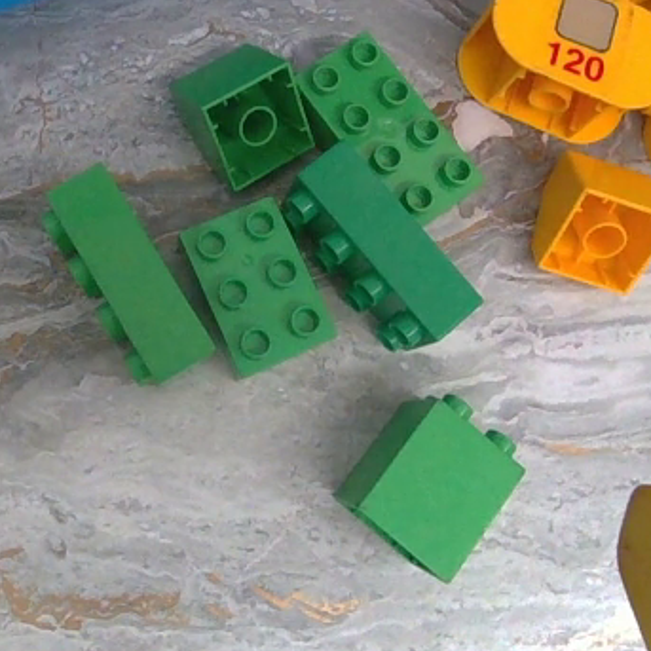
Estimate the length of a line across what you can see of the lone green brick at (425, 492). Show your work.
Actual size: about 4.0 cm
Edge pixels: (388, 541), (476, 427)
Apparent size = sqrt((476 - 388)^2 + (541 - 427)^2) = 144 px
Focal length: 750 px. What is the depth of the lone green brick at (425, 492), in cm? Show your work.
Distance = focal length * actual size / apparent size = 750 * 4.0 / 144 = 20.8 cm
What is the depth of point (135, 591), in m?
0.22
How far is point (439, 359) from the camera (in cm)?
24.3
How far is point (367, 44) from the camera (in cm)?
24.1
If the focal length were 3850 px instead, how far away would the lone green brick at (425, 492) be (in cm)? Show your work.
Distance = focal length * actual size / apparent size = 3850 * 4.0 / 144 = 106.9 cm
